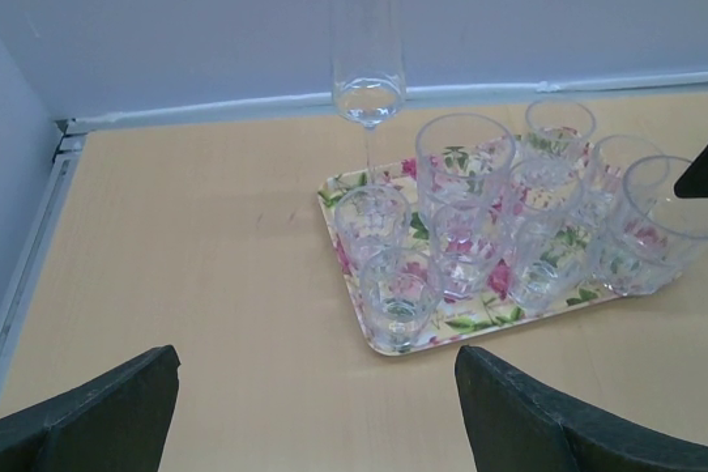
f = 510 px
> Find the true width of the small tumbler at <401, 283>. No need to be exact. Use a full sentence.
Measured across, the small tumbler at <401, 283> comes to 75 mm.
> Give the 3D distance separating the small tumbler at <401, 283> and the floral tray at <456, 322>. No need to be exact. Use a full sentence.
The small tumbler at <401, 283> and the floral tray at <456, 322> sit about 61 mm from each other.
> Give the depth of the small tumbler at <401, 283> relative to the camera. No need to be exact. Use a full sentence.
The z-distance from the camera to the small tumbler at <401, 283> is 466 mm.
